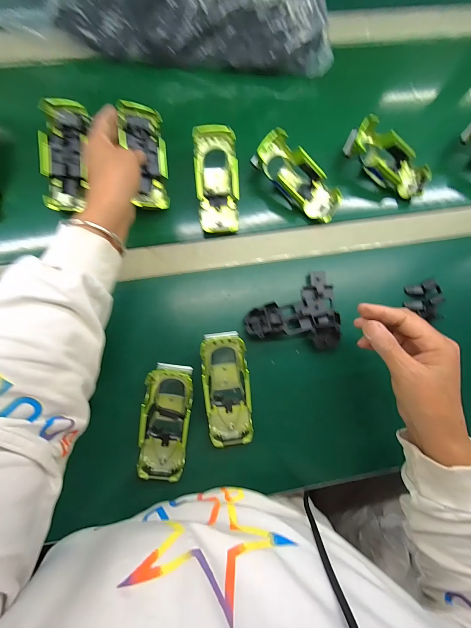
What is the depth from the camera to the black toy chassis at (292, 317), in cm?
34.6
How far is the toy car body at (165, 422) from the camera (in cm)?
31.6
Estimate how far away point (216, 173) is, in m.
0.351
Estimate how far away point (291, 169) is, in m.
0.361
